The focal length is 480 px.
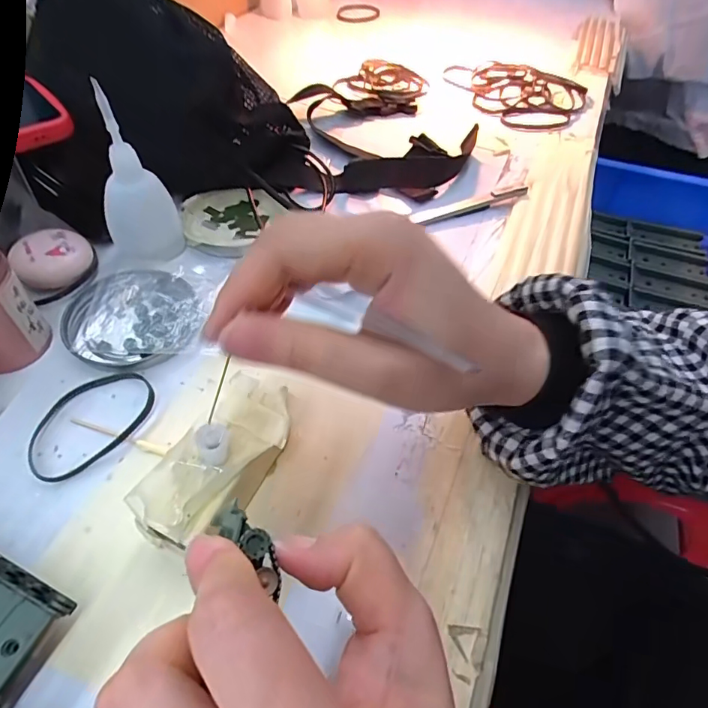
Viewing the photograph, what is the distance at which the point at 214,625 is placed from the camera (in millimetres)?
104

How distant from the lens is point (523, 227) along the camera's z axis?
0.38 meters

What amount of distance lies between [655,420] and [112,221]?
33.2cm

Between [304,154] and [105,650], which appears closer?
[105,650]

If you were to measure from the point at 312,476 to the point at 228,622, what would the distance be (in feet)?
0.49

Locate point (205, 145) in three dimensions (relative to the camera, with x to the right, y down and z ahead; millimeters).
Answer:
(-111, -156, 361)

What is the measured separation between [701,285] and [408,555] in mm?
581

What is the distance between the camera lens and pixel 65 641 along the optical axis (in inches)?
7.92

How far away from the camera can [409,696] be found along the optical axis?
0.13 m

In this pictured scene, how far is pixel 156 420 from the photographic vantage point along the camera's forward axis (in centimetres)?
26.4

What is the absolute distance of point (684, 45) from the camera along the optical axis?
77.9 cm

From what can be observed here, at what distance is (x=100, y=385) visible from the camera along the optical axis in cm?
27.8

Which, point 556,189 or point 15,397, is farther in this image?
point 556,189

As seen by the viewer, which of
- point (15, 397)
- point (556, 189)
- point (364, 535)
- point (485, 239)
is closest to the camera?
point (364, 535)

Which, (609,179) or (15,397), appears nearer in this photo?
(15,397)

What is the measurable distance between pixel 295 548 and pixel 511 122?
1.628 ft

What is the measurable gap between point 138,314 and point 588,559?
39.8cm

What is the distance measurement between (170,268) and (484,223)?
244mm

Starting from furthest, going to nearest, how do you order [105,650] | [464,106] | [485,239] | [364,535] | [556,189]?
1. [464,106]
2. [556,189]
3. [485,239]
4. [105,650]
5. [364,535]

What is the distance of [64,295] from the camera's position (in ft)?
1.04

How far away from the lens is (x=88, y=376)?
0.918 feet

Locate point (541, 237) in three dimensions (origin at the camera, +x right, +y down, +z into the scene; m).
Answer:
(0.147, -0.092, 0.380)

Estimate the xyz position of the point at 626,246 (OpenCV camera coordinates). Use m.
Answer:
(0.361, -0.143, 0.641)
